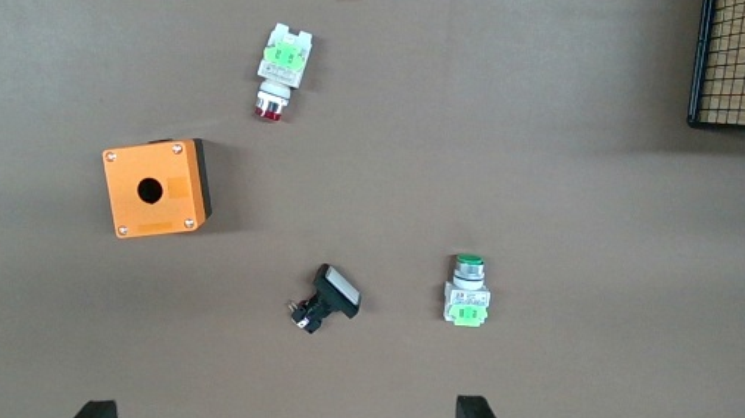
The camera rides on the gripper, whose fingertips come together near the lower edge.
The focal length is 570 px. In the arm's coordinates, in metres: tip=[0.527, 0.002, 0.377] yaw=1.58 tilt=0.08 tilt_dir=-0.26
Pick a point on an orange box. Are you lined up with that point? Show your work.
Orange box: pixel (156, 180)
Going straight down, the gripper lands at: (324, 191)
Error right in the image ~ -0.143 m
Error up in the image ~ 0.021 m
Image right, in the arm's axes = (cos(yaw), sin(yaw)) = (cos(1.58), sin(1.58)) = (-0.009, 1.000)
Image up, in the arm's axes = (-sin(yaw), cos(yaw)) = (-1.000, -0.009)
Move = error right * image right + error up * image up = -0.143 * (-0.009, 1.000) + 0.021 * (-1.000, -0.009) = (-0.020, -0.143) m
New position = tip + move = (0.527, 0.002) + (-0.020, -0.143) = (0.507, -0.141) m
Length of the move = sqrt((-0.020)**2 + (-0.143)**2) = 0.144 m
Lined up (within 0.02 m)? 0.144 >= 0.02, so no
